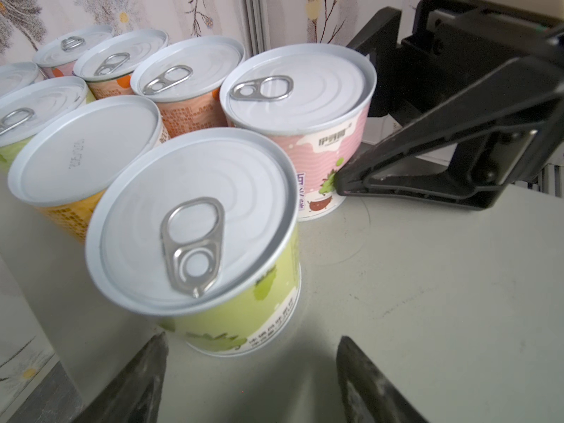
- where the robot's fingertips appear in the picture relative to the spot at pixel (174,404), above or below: above
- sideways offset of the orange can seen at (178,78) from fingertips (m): left 0.043
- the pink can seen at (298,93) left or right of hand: right
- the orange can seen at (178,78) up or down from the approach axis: up
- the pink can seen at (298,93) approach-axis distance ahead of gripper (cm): 6.5
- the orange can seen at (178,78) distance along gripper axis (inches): 4.1
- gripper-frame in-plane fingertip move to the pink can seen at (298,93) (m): right 0.025, up 0.083
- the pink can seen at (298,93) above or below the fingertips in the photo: above
